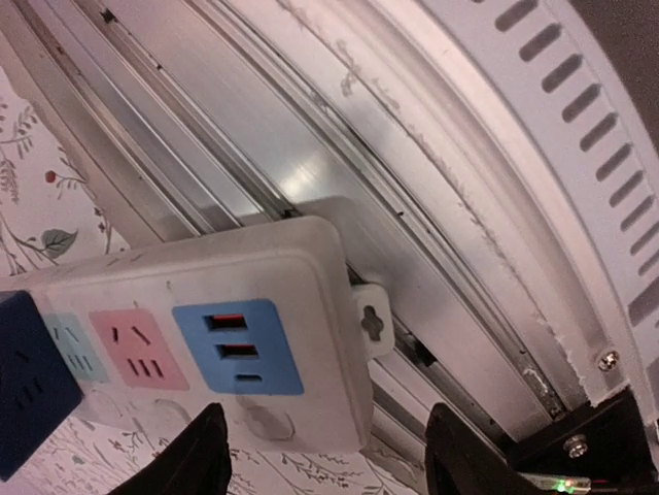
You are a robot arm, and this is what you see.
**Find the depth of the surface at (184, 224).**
12.0 centimetres

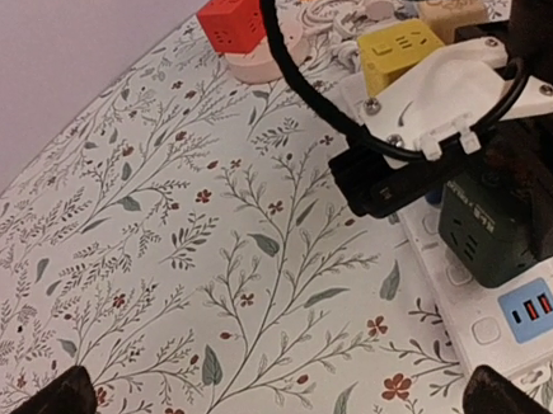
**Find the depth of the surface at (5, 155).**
54.1 centimetres

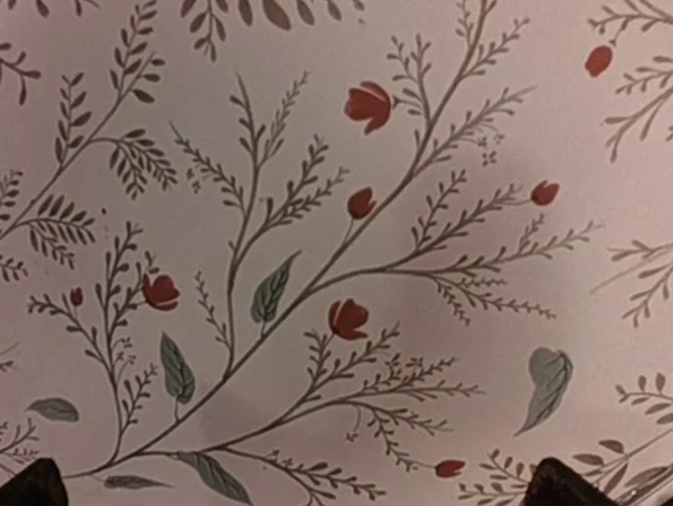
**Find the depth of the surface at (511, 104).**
12.4 centimetres

